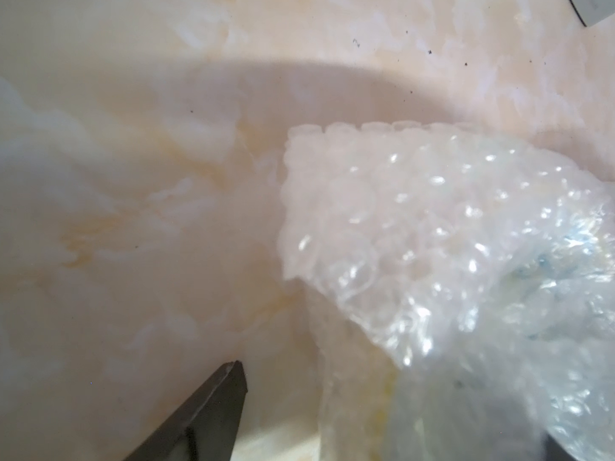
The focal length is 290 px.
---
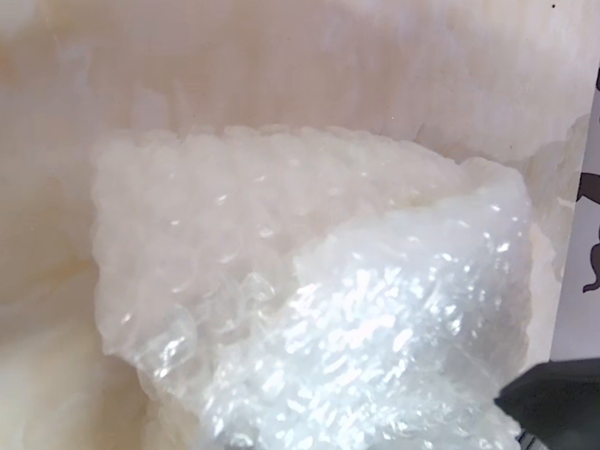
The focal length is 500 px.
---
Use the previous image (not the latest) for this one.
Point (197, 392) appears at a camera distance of 8 cm.
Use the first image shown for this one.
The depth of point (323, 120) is 11 cm.
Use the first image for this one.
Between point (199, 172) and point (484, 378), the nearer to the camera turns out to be point (484, 378).
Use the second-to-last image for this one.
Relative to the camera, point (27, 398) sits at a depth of 8 cm.
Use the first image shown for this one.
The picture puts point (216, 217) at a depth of 10 cm.
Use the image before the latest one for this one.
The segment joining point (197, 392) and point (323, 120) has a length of 9 cm.
